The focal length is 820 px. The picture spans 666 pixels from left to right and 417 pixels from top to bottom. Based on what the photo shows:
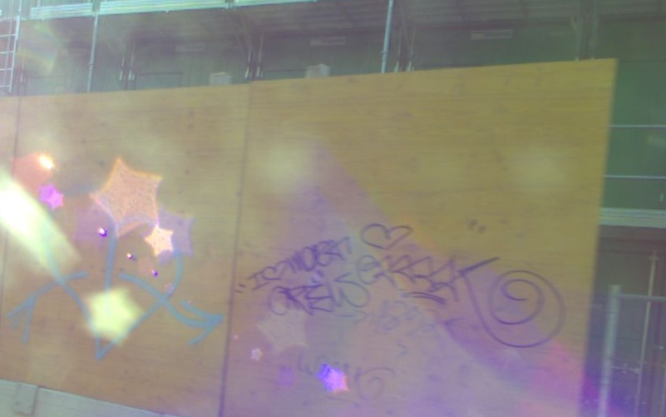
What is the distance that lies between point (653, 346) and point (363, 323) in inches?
302

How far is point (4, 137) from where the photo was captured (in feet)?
19.5

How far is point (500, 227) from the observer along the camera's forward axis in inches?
172

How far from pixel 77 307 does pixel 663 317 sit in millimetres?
8218

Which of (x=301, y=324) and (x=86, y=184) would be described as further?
(x=86, y=184)

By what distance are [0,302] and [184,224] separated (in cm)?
172

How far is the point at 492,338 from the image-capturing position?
4.33 m

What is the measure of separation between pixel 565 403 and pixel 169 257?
250 centimetres

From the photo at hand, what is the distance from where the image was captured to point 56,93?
19.0ft

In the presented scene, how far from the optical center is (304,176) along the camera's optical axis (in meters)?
4.83

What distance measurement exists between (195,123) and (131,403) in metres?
1.79

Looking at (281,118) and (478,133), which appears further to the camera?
(281,118)

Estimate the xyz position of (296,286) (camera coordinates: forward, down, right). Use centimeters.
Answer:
(480, 44, -21)

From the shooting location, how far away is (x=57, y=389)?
5454mm

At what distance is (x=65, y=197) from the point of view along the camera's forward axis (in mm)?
5644

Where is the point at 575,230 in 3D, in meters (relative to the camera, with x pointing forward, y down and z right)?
(4.23, 0.11, 1.16)

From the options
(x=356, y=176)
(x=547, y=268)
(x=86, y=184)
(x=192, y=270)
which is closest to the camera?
(x=547, y=268)

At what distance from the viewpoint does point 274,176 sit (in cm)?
491

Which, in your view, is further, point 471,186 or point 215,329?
point 215,329

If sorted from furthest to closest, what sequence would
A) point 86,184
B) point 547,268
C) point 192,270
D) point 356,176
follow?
point 86,184
point 192,270
point 356,176
point 547,268

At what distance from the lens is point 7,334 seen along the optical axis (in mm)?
5711

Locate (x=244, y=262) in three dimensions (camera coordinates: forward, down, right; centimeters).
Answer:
(495, 31, -54)

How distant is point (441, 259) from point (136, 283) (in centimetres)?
203
